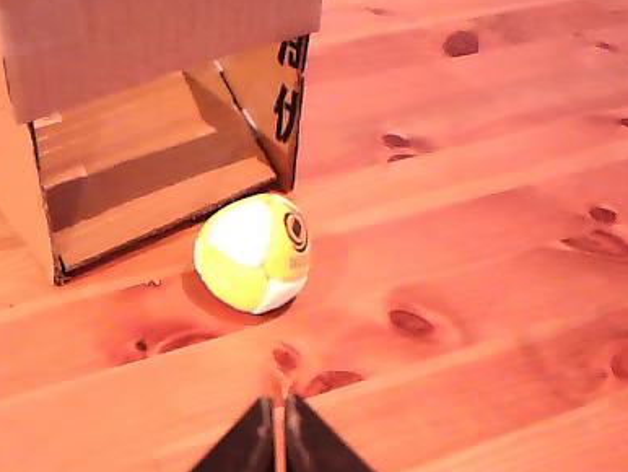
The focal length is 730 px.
the footbag grasp width - 5.5 centimeters
the tower z distance from camera - 30.4 centimeters
